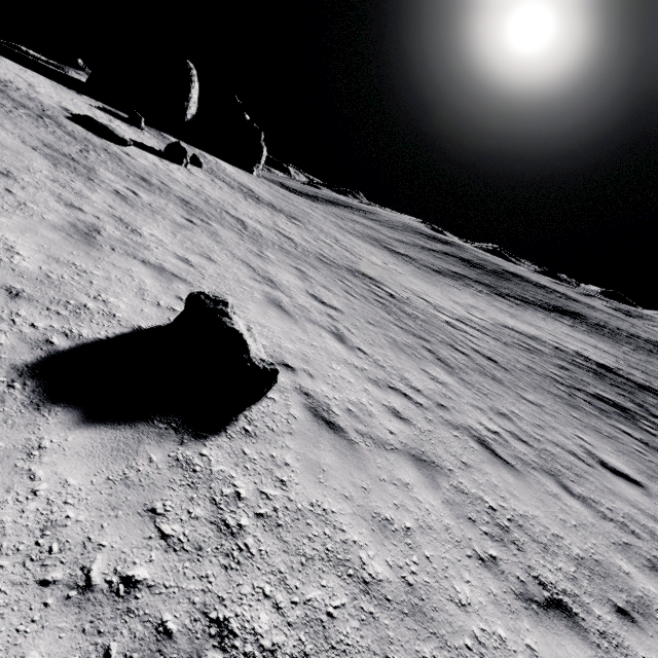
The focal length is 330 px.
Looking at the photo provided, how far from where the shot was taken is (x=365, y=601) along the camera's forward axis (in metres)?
2.89

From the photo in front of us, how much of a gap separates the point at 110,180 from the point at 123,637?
39.4 feet

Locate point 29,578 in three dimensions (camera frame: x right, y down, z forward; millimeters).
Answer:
(-1806, 1502, 1982)

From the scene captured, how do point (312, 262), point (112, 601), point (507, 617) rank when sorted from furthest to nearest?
point (312, 262)
point (507, 617)
point (112, 601)

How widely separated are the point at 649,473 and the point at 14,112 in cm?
2375

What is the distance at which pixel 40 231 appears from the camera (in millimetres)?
5520

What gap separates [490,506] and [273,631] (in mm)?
4118

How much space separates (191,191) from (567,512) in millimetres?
17845

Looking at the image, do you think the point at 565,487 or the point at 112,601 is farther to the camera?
the point at 565,487

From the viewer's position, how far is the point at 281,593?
8.55 ft

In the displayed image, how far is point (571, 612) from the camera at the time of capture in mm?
4031

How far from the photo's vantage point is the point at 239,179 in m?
33.1

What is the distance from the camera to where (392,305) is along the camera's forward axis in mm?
15555

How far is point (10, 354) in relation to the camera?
3236 mm

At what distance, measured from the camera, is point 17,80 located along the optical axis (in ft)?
52.5

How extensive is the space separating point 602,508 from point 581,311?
4888cm

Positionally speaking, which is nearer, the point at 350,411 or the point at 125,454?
the point at 125,454

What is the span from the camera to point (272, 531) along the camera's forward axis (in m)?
3.02

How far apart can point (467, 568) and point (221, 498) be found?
9.82 feet

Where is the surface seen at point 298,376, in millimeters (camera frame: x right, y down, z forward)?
(-528, 832, 5723)

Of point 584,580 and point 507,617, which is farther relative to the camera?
point 584,580

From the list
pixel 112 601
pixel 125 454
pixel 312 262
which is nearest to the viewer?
pixel 112 601

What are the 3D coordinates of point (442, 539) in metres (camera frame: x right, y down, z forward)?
(1.40, 2.59, 4.05)
